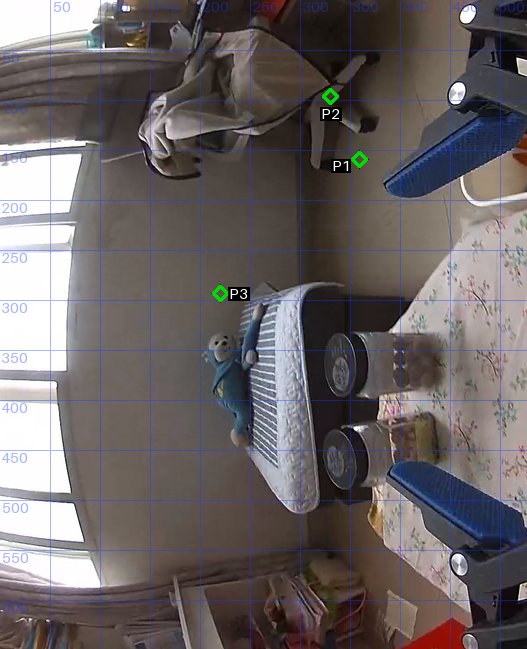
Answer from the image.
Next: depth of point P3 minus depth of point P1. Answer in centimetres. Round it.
23cm

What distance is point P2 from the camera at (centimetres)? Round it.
109cm

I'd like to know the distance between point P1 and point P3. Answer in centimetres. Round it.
76cm

